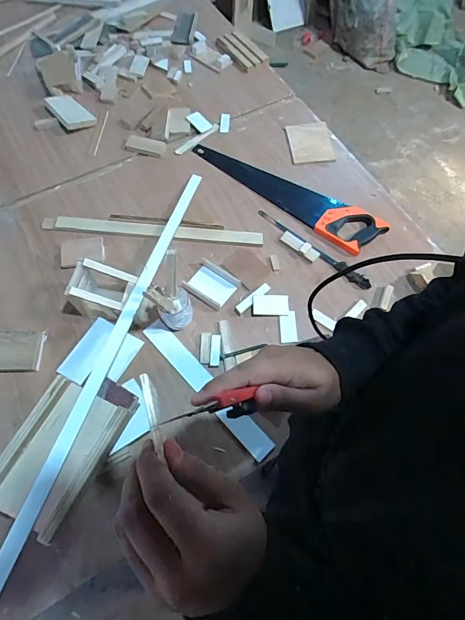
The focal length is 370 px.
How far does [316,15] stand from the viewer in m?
2.228

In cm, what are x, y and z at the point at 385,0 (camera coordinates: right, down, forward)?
(90.3, -182.6, 209.3)

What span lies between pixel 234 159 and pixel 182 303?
44.4 cm

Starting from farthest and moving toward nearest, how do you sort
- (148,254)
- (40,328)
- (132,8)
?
(132,8)
(148,254)
(40,328)

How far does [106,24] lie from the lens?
115.4cm

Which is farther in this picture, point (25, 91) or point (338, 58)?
point (338, 58)

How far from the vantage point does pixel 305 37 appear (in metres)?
2.315

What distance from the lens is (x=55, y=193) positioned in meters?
0.889

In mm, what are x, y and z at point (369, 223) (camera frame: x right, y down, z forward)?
(328, -207, 861)

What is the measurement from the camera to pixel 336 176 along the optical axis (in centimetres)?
92.2

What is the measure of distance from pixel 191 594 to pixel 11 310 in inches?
28.99

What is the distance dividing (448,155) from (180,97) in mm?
1671

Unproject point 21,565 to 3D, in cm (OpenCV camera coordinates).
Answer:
(-33.7, 40.8, 60.9)

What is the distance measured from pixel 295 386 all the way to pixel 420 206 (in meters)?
1.882

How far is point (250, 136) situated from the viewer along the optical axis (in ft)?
3.201

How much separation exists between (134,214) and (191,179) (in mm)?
164

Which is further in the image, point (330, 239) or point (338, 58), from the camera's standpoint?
point (338, 58)

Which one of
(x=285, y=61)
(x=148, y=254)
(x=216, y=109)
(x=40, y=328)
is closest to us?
(x=40, y=328)

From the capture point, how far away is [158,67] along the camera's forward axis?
42.75 inches

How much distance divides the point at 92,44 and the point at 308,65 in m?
1.610

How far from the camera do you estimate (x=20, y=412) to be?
709mm

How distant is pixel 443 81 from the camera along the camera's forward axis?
87.76 inches

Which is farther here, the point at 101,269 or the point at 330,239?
the point at 330,239
